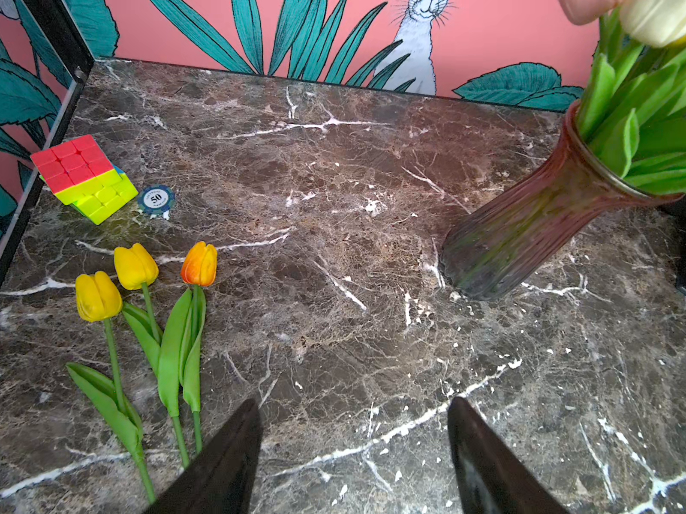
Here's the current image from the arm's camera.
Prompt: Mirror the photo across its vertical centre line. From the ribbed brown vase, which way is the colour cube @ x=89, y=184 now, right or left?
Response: right

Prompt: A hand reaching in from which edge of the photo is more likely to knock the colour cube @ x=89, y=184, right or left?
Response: left

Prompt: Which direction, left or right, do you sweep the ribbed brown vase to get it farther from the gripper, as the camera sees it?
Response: right

